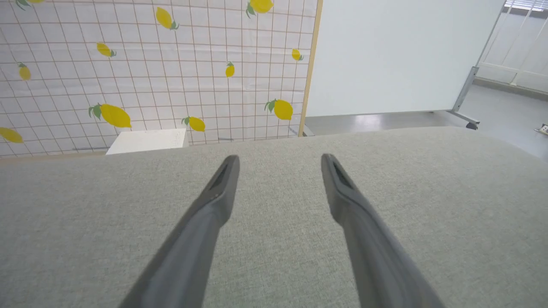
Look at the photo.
> Based on this photo, what's the distance between the small white box located at 147,140 and the plain white panel located at 394,55 (cm)? Just the number.
118.0
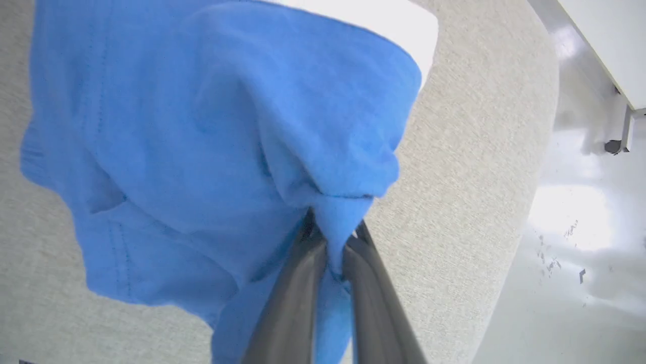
> Based on this photo, what's the distance between the spot at 77,282 and the spot at 433,133 (cm)? Just the number.
24.9
